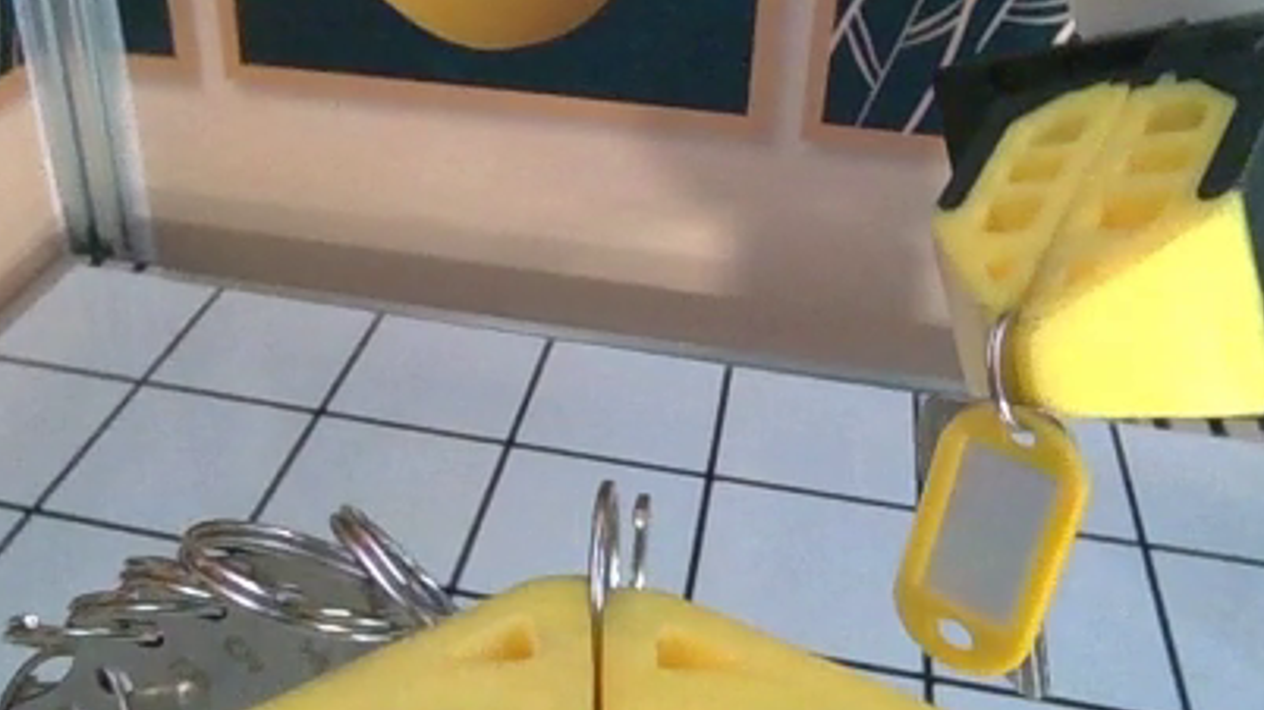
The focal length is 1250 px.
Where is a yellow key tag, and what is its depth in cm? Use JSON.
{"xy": [995, 541], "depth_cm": 18.7}
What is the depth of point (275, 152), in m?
0.783
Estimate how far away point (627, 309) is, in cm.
78.3
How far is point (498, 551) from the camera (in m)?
0.556
